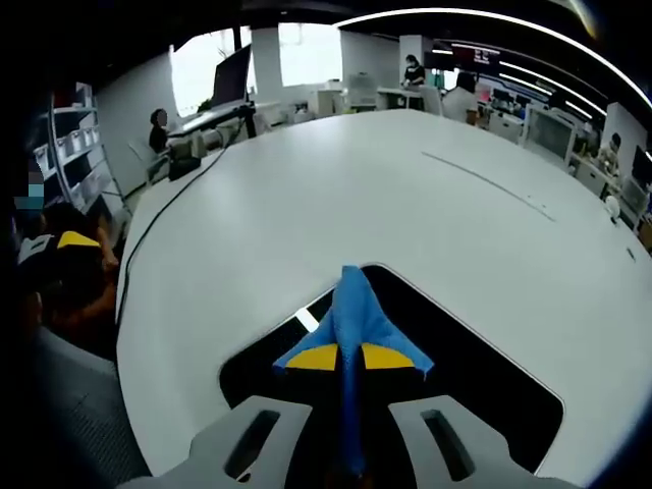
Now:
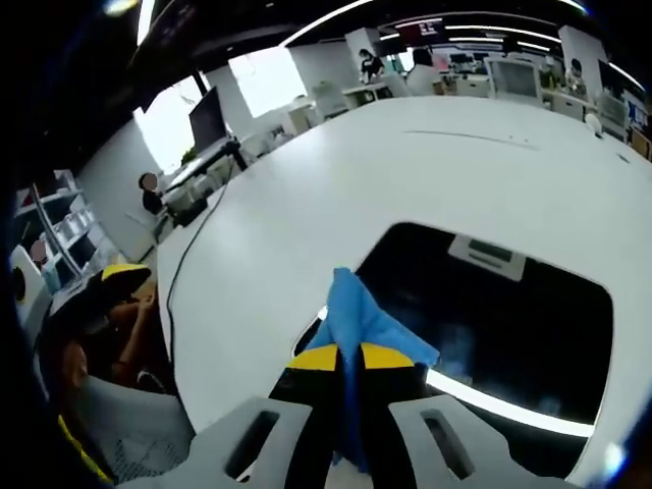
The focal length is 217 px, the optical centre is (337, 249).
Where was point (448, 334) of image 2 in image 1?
hidden
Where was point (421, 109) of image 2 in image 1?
[447, 133]
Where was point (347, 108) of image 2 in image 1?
[376, 106]
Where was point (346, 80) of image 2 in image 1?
[385, 79]
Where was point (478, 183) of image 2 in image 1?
[480, 240]
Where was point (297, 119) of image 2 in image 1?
[324, 101]
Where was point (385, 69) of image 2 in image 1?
[426, 81]
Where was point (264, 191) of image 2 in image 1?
[258, 168]
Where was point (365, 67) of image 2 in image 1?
[407, 73]
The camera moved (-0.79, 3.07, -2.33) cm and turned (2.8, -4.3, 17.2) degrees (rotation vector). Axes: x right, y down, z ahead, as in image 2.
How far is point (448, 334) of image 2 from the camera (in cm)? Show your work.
Same point in image 1: hidden, so can't triangulate
Estimated depth: about 11.3 cm
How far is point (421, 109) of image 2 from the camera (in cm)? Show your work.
Same point in image 1: (447, 133)
Lens distortion: too large to triangulate
Estimated depth: about 55.0 cm
